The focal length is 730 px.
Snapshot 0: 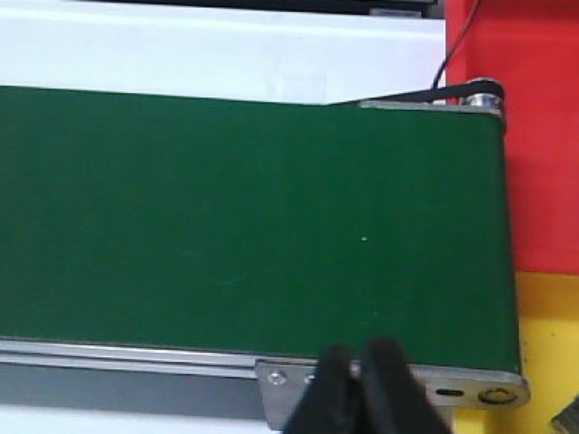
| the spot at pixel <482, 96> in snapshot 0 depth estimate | 0.39 m |
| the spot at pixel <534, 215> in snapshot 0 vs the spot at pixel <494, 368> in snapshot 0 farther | the spot at pixel <534, 215> in snapshot 0 |
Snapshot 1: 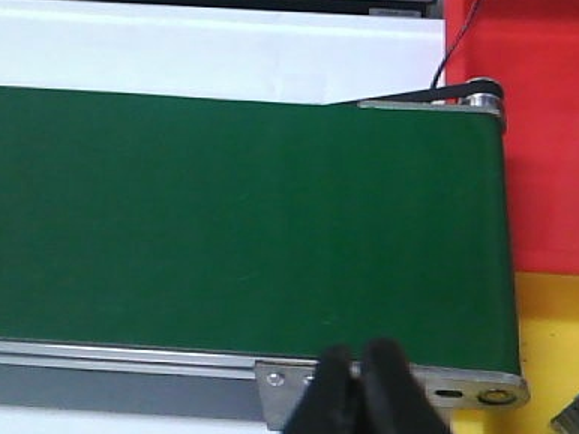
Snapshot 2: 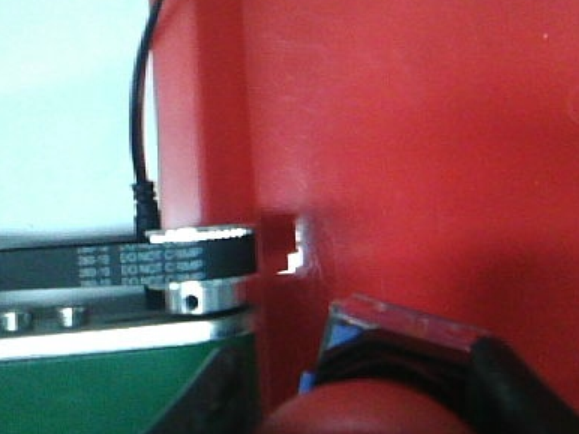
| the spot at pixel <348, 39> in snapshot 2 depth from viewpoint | 0.25 m |
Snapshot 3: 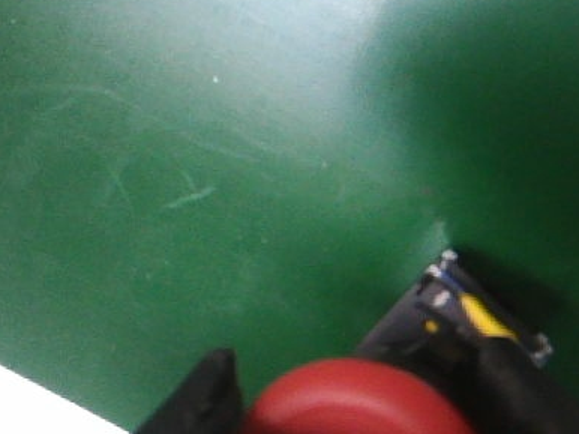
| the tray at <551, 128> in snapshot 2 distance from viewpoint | 0.24 m |
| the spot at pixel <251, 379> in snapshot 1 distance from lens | 0.32 m |
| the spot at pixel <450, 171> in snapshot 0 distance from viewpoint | 0.37 m |
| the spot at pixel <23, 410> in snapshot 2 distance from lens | 0.19 m |
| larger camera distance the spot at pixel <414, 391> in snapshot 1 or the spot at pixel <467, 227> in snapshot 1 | the spot at pixel <467, 227> in snapshot 1 |
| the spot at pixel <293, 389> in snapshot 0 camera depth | 0.33 m |
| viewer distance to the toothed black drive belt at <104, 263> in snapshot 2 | 0.19 m |
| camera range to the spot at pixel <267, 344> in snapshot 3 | 0.19 m |
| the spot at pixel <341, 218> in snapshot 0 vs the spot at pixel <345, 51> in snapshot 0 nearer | the spot at pixel <341, 218> in snapshot 0 |
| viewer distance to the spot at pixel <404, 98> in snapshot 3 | 0.16 m |
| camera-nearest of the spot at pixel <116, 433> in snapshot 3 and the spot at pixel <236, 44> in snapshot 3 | the spot at pixel <236, 44> in snapshot 3 |
